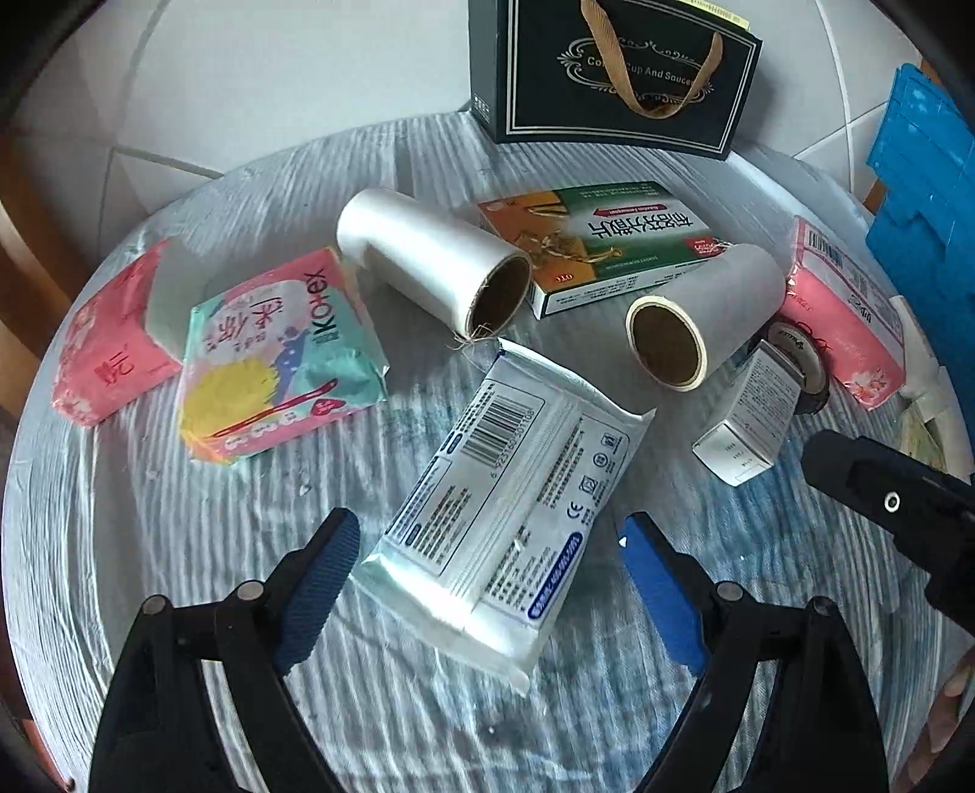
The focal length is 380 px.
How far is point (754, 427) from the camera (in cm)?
11.9
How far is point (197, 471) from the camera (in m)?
0.142
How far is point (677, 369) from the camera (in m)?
0.149
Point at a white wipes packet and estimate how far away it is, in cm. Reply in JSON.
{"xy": [509, 525], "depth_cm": 11.5}
